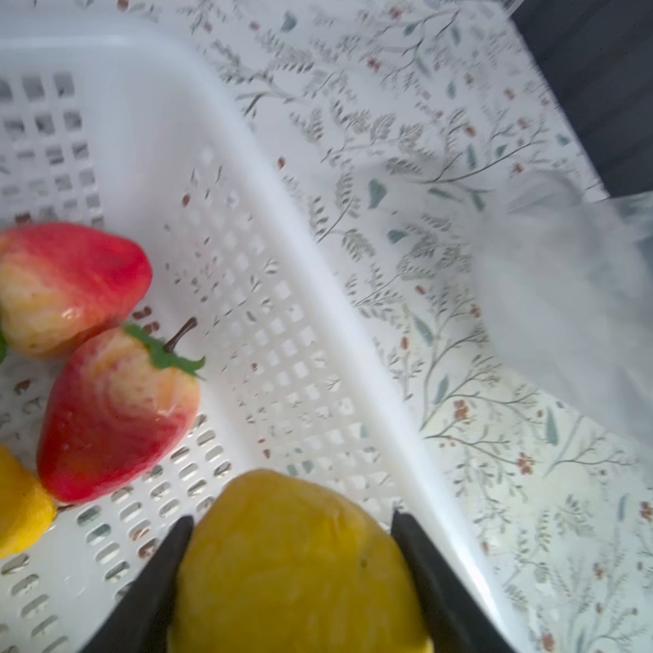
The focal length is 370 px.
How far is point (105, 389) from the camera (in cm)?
14.7
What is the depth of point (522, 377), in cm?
33.1
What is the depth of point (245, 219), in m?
0.15
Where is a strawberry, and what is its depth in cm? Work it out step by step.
Location: (124, 395)
Edges: (113, 329), (127, 483)
Apparent size = √((127 - 113)² + (483 - 329)²) = 155 px
True size ≈ 6.3 cm
Depth = focal length × true size / apparent size = 370 × 6.3 / 155 = 15.0 cm
